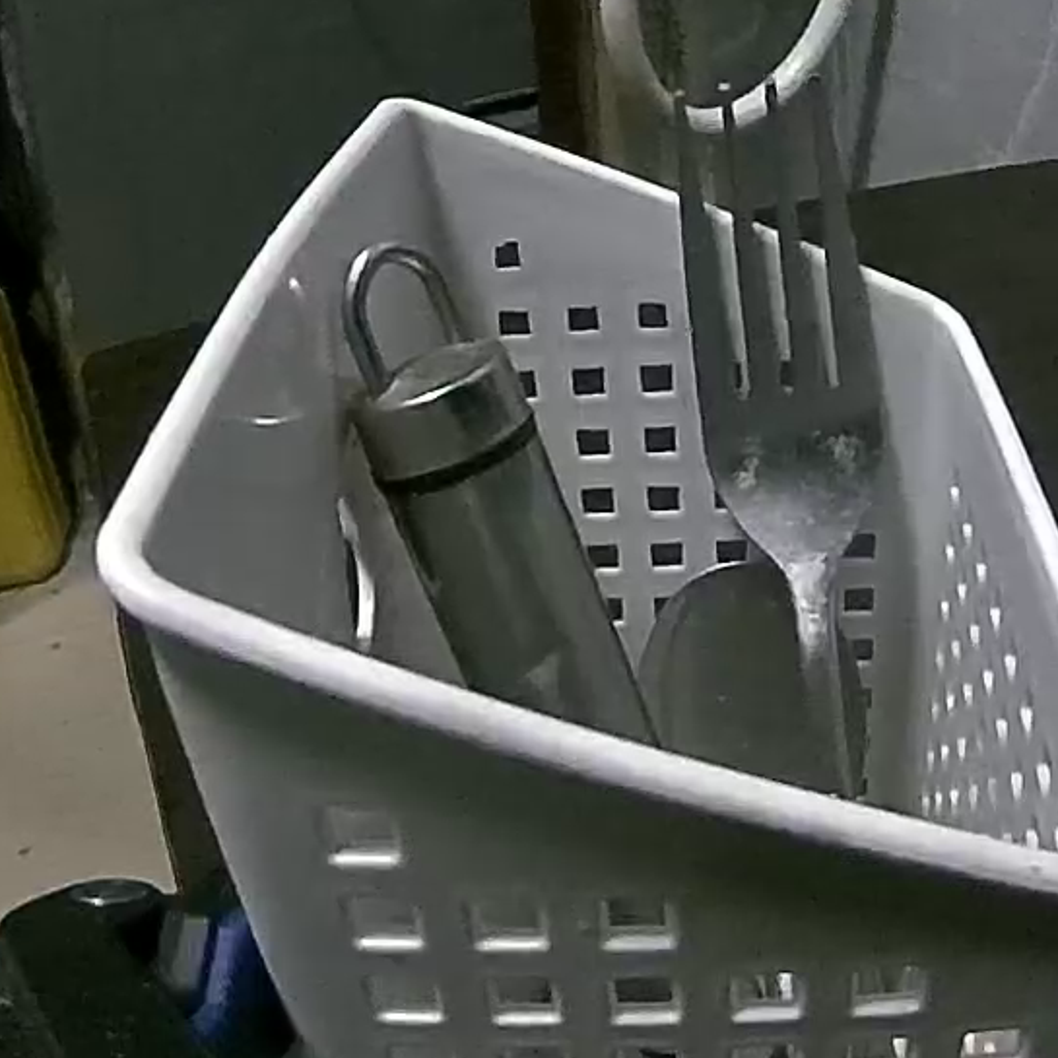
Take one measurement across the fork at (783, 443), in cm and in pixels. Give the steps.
True size ≈ 2.5 cm
Endpoints: (706, 454), (883, 430)
Size in pixels = √((883 - 706)² + (454 - 430)²) = 179 px
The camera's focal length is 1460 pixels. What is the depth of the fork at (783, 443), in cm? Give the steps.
Distance from the camera = focal length × true size / size in pixels = 1460 × 2.5 / 179 = 20.4 cm
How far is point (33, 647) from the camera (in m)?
1.599
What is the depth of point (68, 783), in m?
1.395
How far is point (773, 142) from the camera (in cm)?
92.2
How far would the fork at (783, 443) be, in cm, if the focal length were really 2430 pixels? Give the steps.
Distance from the camera = focal length × true size / size in pixels = 2430 × 2.5 / 179 = 33.9 cm
